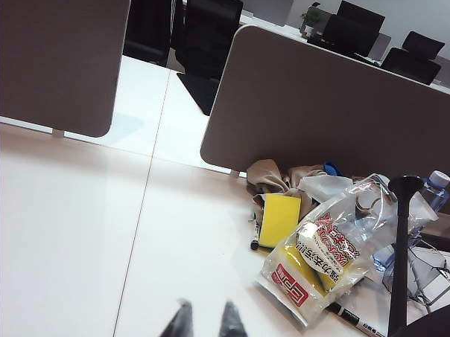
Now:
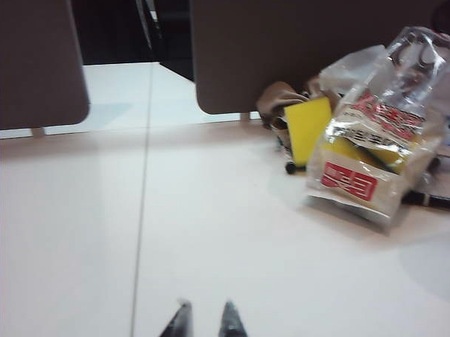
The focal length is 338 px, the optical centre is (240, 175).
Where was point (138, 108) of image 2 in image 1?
[148, 129]
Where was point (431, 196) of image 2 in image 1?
[344, 310]
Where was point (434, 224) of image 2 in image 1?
[338, 333]
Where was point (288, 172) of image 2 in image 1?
[252, 248]
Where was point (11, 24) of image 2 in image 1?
[69, 49]
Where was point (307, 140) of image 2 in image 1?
[274, 228]
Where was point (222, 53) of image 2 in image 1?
[234, 125]
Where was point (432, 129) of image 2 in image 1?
[362, 264]
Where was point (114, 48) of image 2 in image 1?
[138, 23]
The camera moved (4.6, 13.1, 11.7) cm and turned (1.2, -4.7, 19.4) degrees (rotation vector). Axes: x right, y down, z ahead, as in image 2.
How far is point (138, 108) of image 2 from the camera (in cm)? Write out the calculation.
Same point in image 1: (148, 129)
Lens distortion: small
Corrected for the turn = (148, 129) rotated by (-1.2, 4.7, -19.4) degrees = (168, 165)
Shift in y = 165 - 108 = 57 px
Pixels from centre = 165 - 175 = -10 px
Depth = (focal length · move down - pixels from centre · move ahead) / shift = (338 · 13.1 - (-10) · 11.7) / 57 = (4427.8 - (-117)) / 57 = 4544.8 / 57 = 79.7 cm
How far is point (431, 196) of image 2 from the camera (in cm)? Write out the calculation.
Same point in image 1: (344, 310)
Lens distortion: small
Corrected for the turn = (344, 310) rotated by (-1.2, 4.7, -19.4) degrees = (418, 274)
Shift in y = 274 - 196 = 78 px
Pixels from centre = 274 - 175 = 99 px
Depth = (focal length · move down - pixels from centre · move ahead) / shift = (338 · 13.1 - 99 · 11.7) / 78 = (4427.8 - 1158.3) / 78 = 3269.5 / 78 = 41.9 cm
